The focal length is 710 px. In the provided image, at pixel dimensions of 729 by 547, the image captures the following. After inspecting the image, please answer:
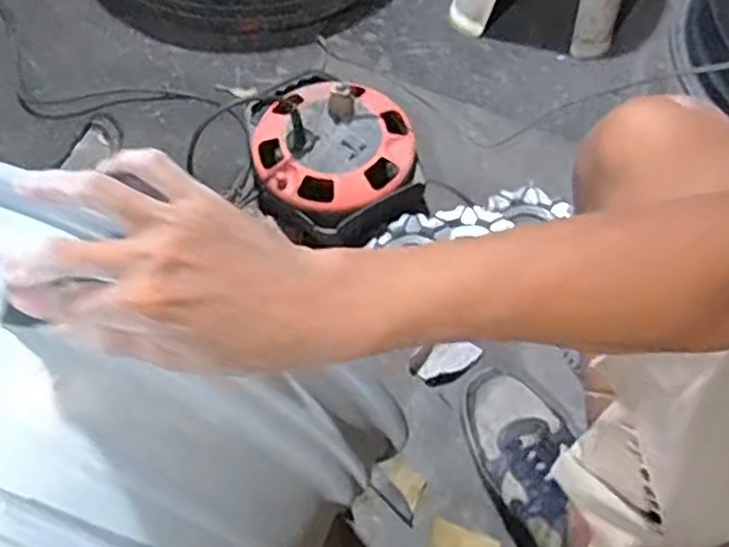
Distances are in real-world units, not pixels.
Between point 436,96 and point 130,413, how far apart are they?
722 mm

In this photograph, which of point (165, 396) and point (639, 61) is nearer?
point (165, 396)

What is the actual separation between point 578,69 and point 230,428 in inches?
32.09

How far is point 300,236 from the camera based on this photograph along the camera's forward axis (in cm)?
86.7

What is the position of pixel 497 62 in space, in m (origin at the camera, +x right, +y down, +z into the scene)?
(0.193, -0.307, 1.020)

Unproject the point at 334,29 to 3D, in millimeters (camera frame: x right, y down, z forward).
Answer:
(-46, -378, 1067)

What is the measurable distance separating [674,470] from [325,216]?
0.46 m

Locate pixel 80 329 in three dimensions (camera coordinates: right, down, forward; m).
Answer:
(-0.141, 0.027, 0.350)

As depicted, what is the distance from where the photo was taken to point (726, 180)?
0.45 m

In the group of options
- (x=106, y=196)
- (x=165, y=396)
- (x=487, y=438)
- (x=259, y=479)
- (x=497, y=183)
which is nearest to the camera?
(x=106, y=196)

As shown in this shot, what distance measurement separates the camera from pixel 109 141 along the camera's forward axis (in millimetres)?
938

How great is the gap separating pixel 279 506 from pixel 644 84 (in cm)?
82.4

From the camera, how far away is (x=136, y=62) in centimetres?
99.7

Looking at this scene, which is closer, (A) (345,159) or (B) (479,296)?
(B) (479,296)

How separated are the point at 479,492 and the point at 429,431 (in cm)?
7.9

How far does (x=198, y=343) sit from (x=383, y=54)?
77.6cm

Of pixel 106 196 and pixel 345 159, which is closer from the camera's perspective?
pixel 106 196

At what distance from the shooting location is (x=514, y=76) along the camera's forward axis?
1.01 meters

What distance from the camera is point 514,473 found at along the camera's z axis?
0.72 metres

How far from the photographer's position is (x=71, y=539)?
35.4cm

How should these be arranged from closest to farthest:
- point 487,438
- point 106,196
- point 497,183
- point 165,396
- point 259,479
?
point 106,196 < point 165,396 < point 259,479 < point 487,438 < point 497,183

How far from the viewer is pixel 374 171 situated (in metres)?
0.84

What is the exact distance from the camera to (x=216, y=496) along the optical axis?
1.350ft
